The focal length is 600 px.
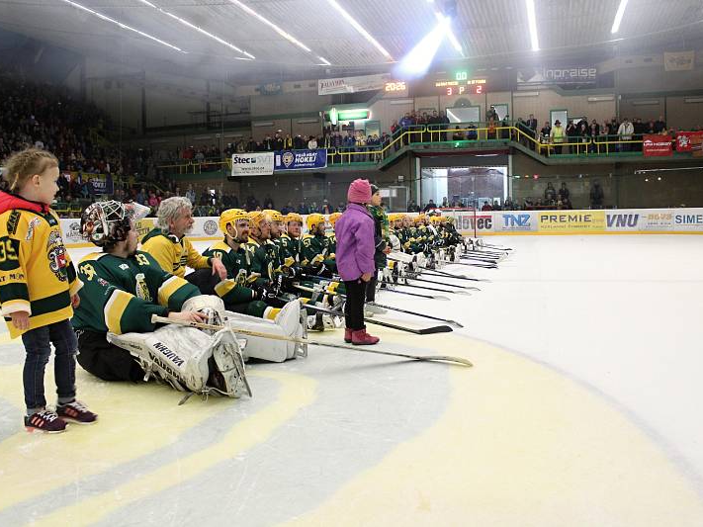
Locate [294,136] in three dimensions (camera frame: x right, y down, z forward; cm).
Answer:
(-281, -620, 2922)

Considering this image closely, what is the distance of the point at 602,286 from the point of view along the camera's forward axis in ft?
26.5

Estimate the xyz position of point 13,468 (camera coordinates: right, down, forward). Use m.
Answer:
(-1.43, 0.87, 2.53)

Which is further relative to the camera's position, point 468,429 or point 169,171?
point 169,171

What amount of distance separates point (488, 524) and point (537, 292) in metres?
6.08

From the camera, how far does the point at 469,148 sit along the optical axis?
25379 mm

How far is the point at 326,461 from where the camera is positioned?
2523mm

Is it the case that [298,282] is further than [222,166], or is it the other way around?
[222,166]

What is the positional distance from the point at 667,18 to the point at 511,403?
22.0m

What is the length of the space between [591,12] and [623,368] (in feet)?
62.6

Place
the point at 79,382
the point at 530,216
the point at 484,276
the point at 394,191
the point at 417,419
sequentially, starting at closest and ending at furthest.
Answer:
the point at 417,419
the point at 79,382
the point at 484,276
the point at 530,216
the point at 394,191

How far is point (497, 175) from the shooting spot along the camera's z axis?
24911 millimetres

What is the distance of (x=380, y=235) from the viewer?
6.59m

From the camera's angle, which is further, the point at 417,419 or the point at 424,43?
the point at 424,43

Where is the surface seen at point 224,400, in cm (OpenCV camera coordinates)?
(-71, 78, 337)

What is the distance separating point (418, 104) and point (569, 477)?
27058 mm

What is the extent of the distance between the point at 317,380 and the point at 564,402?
4.86 feet

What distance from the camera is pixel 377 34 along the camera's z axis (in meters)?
21.5

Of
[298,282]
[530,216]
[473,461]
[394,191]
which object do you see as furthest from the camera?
[394,191]

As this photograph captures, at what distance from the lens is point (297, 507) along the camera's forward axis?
213cm

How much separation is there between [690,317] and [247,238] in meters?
4.22

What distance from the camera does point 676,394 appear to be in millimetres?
3402

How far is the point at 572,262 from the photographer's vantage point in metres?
11.3
